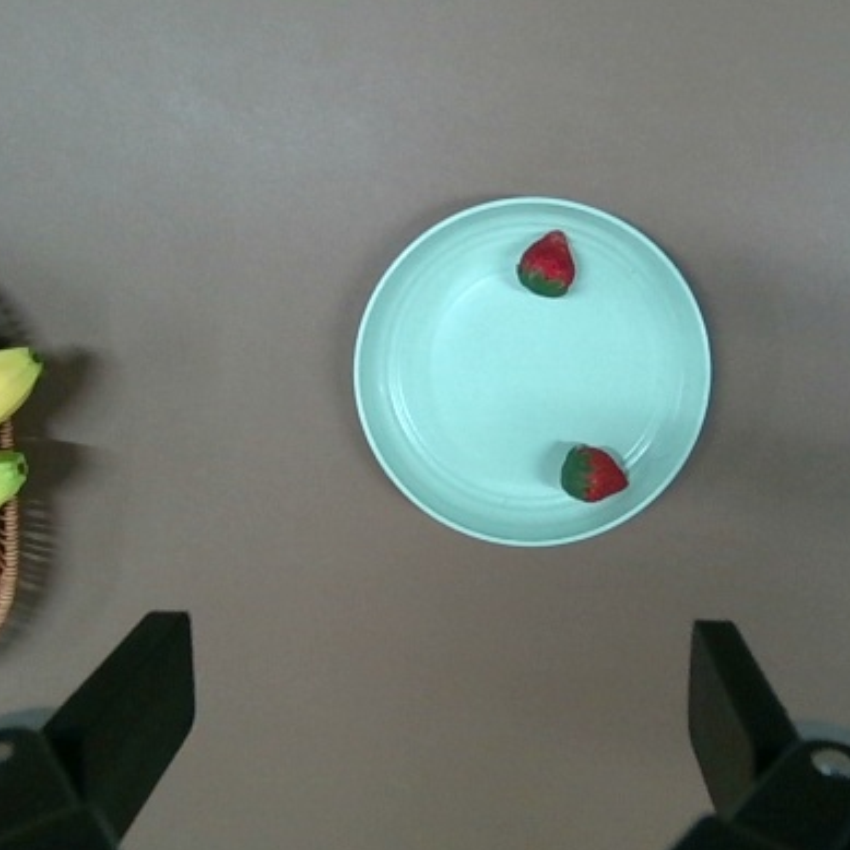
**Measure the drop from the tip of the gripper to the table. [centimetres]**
33.8cm

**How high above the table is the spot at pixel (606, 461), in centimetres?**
2.0cm

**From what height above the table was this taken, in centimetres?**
48.9cm

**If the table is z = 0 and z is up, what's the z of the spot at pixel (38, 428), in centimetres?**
0.0cm

